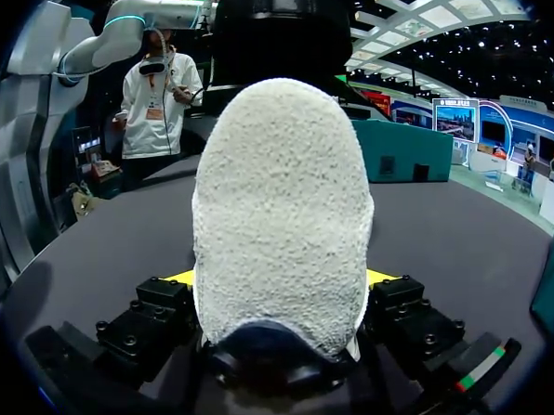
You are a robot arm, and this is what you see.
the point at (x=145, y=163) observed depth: 32.9 inches
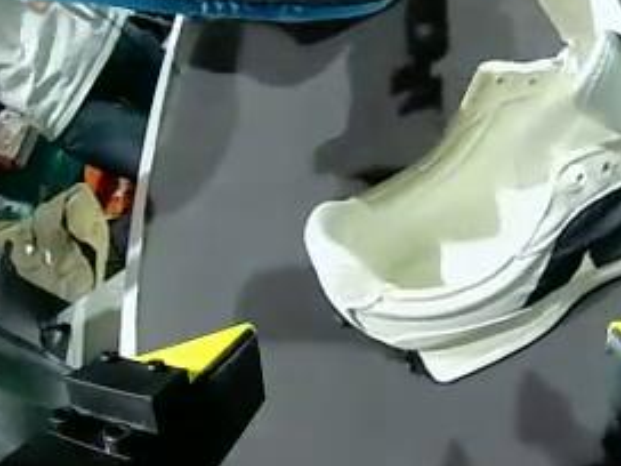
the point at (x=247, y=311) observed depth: 15.3 inches
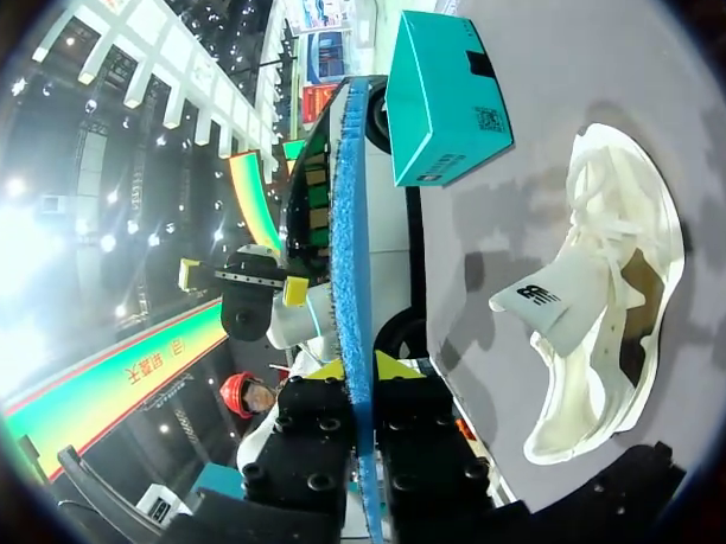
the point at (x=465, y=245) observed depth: 21.9 inches
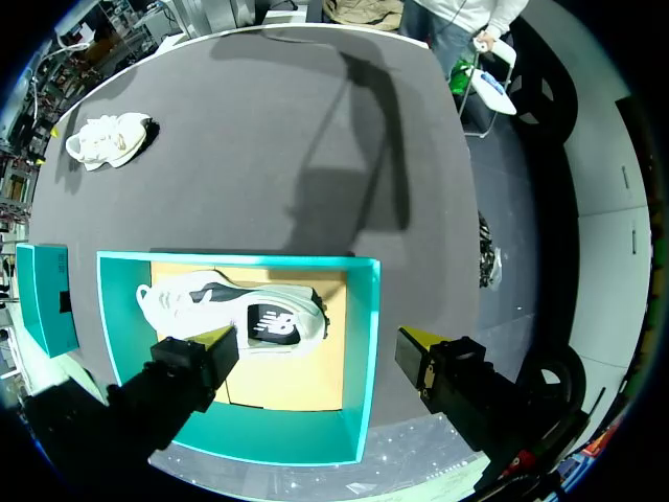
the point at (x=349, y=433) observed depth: 10.1 inches
